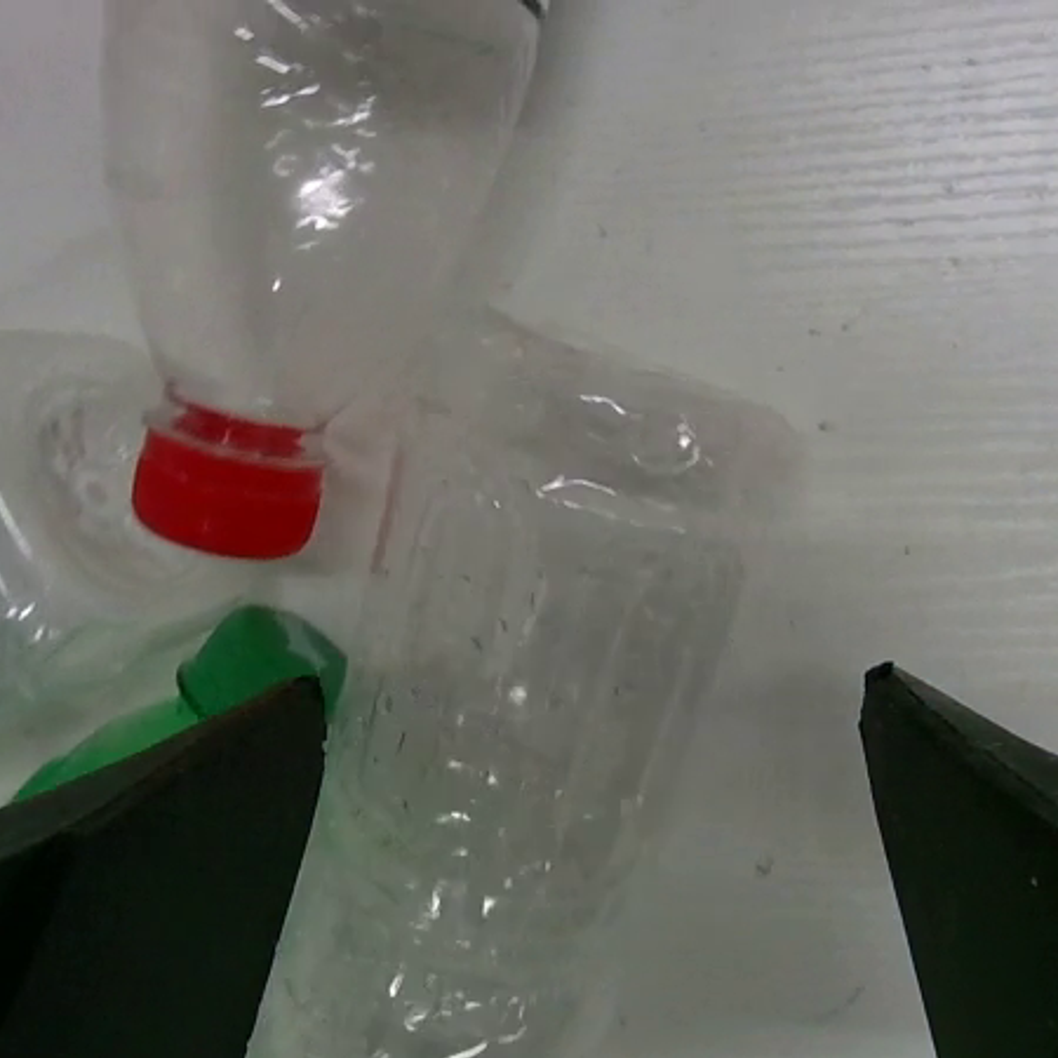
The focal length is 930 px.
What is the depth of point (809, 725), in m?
0.182
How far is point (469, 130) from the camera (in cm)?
17.5
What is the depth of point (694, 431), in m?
0.177
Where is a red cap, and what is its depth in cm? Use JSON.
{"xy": [224, 485], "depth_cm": 15.7}
